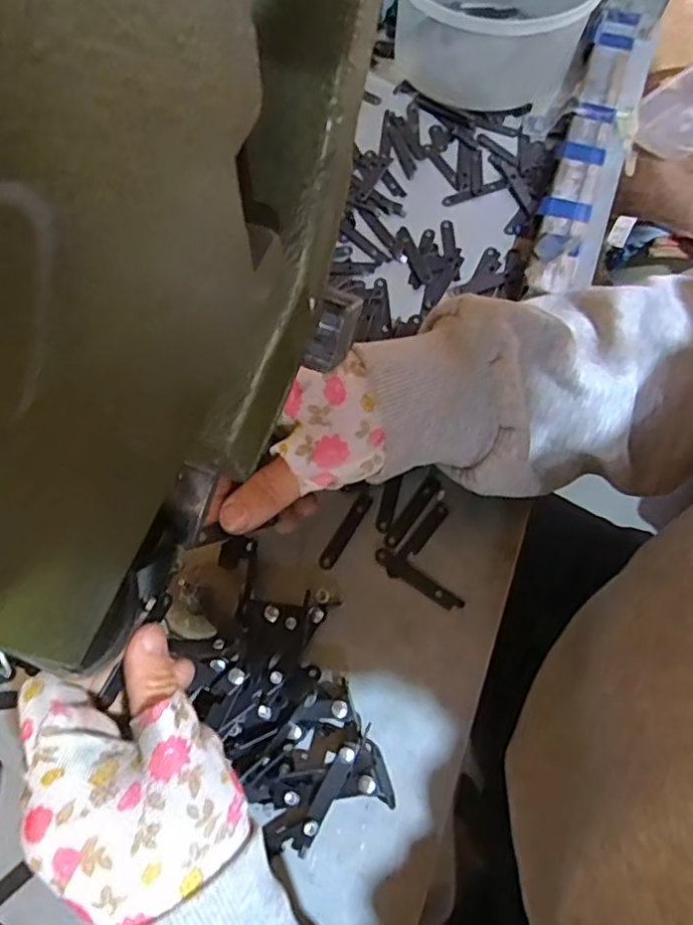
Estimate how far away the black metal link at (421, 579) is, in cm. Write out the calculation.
Endpoints: (375, 554), (464, 606)
Actual span ≈ 5.8 cm
Span in the image = sqrt((464 - 375)^2 + (606 - 554)^2) = 103 px
Focal length ≈ 610 px
Depth = focal length * actual span / span in the image = 610 * 5.8 / 103 = 34.3 cm
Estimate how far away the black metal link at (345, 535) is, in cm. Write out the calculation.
Endpoints: (369, 491), (321, 569)
Actual span ≈ 5.3 cm
Span in the image = sqrt((369 - 321)^2 + (569 - 491)^2) = 92 px
Depth = focal length * actual span / span in the image = 610 * 5.3 / 92 = 35.1 cm
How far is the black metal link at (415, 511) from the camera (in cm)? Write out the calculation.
Endpoints: (437, 478), (385, 545)
Actual span ≈ 4.9 cm
Span in the image = sqrt((437 - 385)^2 + (545 - 478)^2) = 85 px
Depth = focal length * actual span / span in the image = 610 * 4.9 / 85 = 35.2 cm
